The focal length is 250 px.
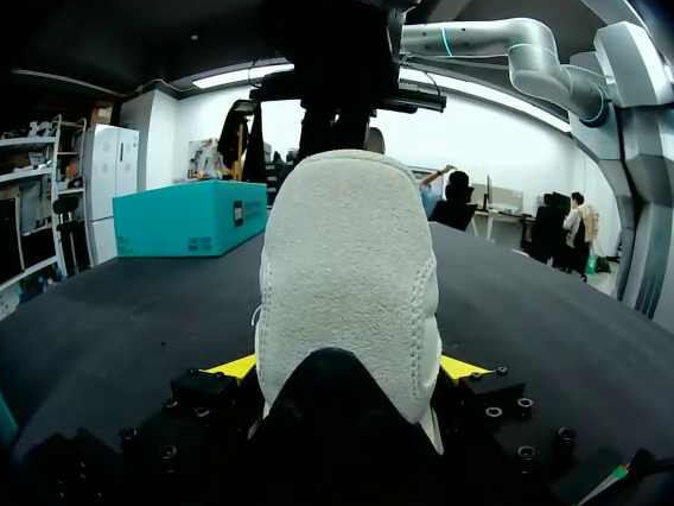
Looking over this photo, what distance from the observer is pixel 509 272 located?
0.347 meters

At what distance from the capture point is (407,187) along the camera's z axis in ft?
0.255

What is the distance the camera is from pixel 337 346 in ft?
0.218

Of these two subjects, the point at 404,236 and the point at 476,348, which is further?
the point at 476,348

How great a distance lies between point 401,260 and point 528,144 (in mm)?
4599

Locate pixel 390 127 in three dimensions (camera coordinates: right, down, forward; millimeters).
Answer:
(696, -1667, 2983)

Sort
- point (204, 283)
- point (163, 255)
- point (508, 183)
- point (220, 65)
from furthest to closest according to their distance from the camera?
point (508, 183) > point (220, 65) > point (163, 255) > point (204, 283)

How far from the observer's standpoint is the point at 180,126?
2.945m

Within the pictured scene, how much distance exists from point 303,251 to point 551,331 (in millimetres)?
248

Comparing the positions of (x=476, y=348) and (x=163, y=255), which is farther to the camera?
(x=163, y=255)

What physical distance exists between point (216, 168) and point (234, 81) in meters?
1.284

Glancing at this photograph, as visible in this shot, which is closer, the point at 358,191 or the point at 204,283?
the point at 358,191

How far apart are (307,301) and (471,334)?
17.9 cm

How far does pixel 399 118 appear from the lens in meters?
2.955

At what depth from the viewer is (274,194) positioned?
8.991ft

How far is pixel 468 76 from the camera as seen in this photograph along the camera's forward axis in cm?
243.3

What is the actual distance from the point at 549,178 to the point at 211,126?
551.2 cm

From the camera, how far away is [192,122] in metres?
2.952

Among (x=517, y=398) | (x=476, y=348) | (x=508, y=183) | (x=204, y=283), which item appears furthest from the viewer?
(x=508, y=183)

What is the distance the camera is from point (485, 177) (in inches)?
121.26

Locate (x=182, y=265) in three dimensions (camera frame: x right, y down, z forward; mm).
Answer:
(-271, 19, 378)

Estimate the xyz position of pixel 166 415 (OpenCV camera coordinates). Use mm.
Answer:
(-50, 46, 49)

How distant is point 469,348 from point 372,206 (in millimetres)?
158
